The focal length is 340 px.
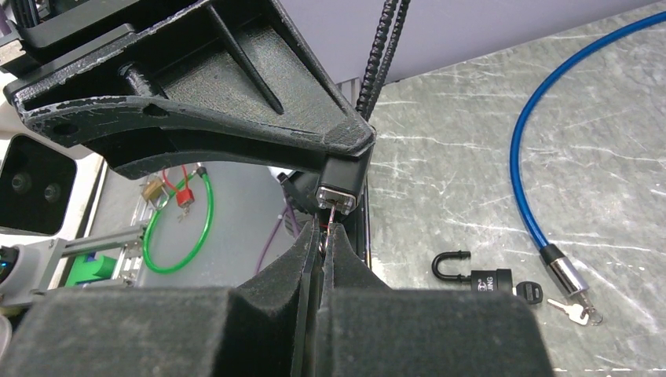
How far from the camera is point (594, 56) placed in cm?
52.9

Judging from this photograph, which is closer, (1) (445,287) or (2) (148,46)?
(2) (148,46)

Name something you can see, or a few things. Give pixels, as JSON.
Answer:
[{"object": "key", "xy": [331, 214]}, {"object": "green cable lock", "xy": [169, 228]}]

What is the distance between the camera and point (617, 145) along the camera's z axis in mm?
454

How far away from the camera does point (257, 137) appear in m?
0.132

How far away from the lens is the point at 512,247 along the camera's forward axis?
44.8cm

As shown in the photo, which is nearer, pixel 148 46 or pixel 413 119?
pixel 148 46

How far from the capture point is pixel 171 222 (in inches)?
29.04

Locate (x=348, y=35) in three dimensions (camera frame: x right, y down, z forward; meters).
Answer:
(0.017, -0.280, 0.630)

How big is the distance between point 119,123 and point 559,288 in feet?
1.536

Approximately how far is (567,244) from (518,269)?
0.217 ft

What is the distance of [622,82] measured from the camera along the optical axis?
19.37 inches

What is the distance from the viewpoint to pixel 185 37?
0.130m

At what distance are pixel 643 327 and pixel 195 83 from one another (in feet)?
1.583

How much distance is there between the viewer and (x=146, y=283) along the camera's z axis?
0.685m

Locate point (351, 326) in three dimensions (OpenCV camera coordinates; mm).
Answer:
(1, 13, 31)

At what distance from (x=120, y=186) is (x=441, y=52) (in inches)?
33.75

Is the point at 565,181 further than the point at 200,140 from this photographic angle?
Yes
